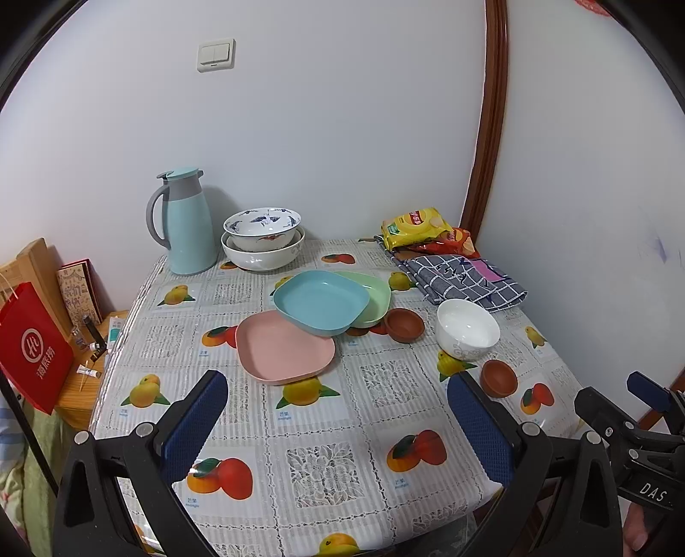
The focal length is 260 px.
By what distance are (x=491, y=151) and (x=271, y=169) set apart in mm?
680

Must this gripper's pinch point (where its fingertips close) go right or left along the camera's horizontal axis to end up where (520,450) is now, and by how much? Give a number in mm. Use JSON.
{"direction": "right", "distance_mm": 56}

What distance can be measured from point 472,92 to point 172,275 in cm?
101.4

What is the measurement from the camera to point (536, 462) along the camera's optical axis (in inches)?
1.89

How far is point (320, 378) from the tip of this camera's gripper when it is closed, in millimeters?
251

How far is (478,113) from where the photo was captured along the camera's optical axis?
605 mm

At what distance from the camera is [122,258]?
58.6 centimetres

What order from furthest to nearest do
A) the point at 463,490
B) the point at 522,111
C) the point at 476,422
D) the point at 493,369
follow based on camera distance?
1. the point at 522,111
2. the point at 493,369
3. the point at 463,490
4. the point at 476,422

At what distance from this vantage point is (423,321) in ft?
1.448

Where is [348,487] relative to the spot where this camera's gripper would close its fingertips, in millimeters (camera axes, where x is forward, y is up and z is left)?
(113, -180, -12)

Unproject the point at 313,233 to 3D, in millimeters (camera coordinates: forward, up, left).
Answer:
(732, 183, 71)

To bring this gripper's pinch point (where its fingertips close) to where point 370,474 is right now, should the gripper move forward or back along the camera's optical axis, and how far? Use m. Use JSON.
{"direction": "forward", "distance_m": 0.128}

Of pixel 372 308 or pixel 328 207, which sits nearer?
pixel 372 308

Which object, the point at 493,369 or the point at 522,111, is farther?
the point at 522,111

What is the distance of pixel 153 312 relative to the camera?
430 mm

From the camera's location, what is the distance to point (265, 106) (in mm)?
495

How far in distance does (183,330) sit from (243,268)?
7.85 inches

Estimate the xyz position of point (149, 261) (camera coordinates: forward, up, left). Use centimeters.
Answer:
(62.3, 10.7, 55.3)

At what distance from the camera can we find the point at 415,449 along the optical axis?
28.6cm

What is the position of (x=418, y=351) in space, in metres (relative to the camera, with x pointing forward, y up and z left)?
(0.423, -0.091, -0.135)

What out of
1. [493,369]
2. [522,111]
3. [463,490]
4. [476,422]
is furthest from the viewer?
[522,111]

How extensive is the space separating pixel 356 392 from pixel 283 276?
311mm

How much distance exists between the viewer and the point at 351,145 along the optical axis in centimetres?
61.0

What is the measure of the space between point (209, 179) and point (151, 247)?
0.262 metres

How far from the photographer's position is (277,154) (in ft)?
1.895

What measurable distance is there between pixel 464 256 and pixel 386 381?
1.503ft

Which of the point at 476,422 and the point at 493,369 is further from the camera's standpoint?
the point at 493,369
